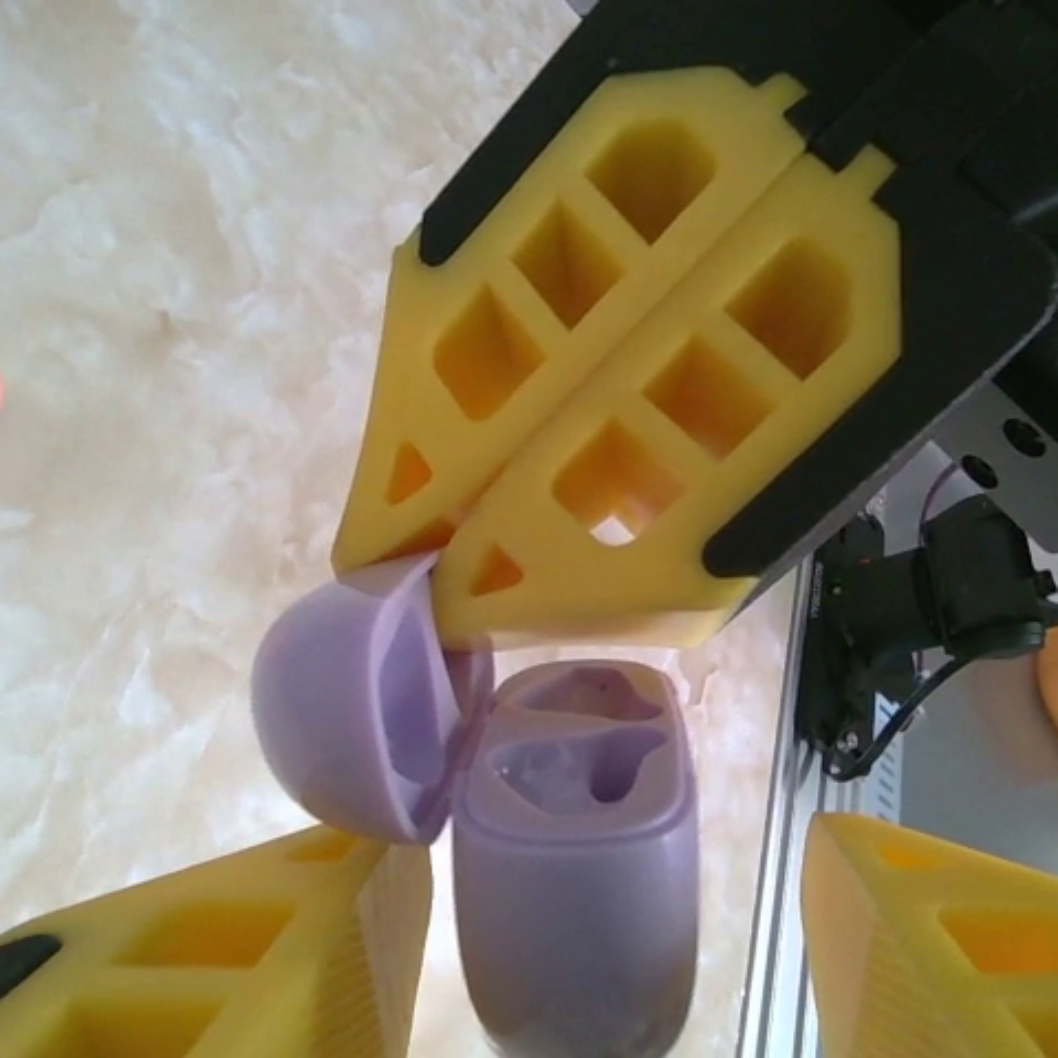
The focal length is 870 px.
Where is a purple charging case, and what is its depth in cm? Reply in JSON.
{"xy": [578, 884], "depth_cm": 6.4}
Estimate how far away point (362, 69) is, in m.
0.40
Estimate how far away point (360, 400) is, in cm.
34.2
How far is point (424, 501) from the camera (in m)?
0.09
